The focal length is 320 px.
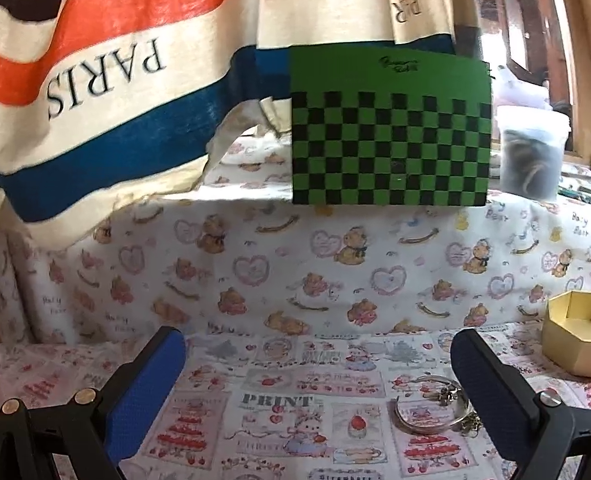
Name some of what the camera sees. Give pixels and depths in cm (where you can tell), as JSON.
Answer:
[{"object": "green checkered box", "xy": [392, 130], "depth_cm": 22.7}, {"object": "silver bangle", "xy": [425, 415]}]

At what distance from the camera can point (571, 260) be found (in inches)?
10.54

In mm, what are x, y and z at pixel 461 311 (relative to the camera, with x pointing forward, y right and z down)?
(296, 176, 77)

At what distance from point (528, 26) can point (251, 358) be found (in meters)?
1.220

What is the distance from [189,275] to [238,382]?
0.120 meters

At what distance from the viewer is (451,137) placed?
0.224m

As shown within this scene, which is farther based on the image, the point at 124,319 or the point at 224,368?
the point at 124,319

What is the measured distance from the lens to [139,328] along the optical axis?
12.85 inches

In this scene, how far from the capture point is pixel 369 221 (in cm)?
27.4

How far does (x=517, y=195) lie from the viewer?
0.288 meters

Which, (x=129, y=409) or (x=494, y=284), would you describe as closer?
(x=129, y=409)

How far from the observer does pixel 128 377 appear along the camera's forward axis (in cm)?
7.3

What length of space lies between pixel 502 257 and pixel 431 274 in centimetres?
8.3

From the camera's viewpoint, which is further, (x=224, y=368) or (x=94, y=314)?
(x=94, y=314)

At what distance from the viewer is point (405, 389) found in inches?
8.87

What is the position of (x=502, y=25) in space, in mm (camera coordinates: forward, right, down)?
(717, 703, -749)

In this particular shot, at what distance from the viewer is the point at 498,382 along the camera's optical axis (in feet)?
0.219

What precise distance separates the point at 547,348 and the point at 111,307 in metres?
0.476
